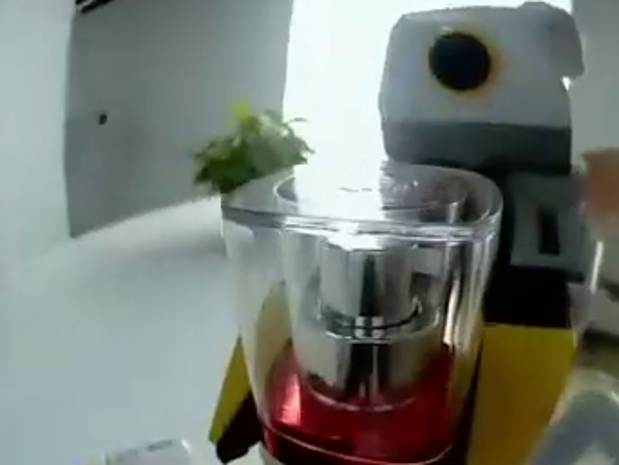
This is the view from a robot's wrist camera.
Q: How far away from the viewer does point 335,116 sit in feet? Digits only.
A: 7.5
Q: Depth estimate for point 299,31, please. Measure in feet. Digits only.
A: 7.3
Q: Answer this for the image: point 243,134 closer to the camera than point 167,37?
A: yep
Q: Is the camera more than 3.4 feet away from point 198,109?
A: yep
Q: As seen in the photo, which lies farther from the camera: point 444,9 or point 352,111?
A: point 352,111
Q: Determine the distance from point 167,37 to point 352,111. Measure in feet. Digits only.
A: 5.1
